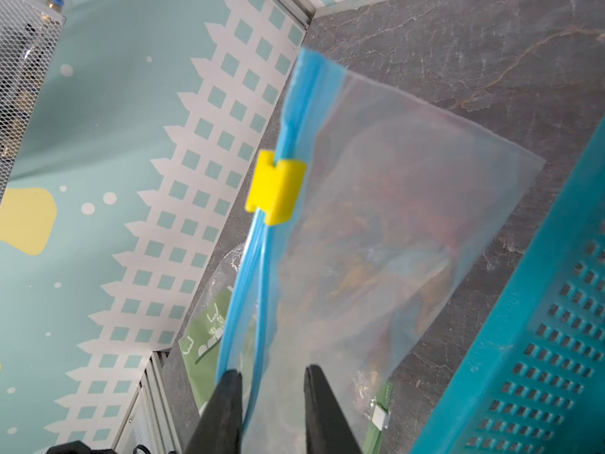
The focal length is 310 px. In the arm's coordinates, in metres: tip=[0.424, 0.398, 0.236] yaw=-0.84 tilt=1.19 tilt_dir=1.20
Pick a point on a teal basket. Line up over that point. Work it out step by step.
Teal basket: pixel (544, 413)
Going straight down, the gripper lands at: (273, 395)
Error right in the picture ≈ 0.031 m
Error up in the picture ≈ -0.005 m
Picture right, in the arm's axes = (cos(yaw), sin(yaw)) = (cos(-0.84), sin(-0.84)) = (0.667, -0.745)
Picture up, in the arm's axes = (-sin(yaw), cos(yaw)) = (0.745, 0.667)
Move = error right · picture right + error up · picture up = 0.031 · (0.667, -0.745) + (-0.005) · (0.745, 0.667) = (0.017, -0.026) m
Goal = tip + move = (0.424, 0.398) + (0.017, -0.026) = (0.441, 0.372) m
Length of the move = √(0.017² + (-0.026)²) = 0.031 m
Lined up already (within 0.02 m)? 0.031 ≥ 0.02, so no
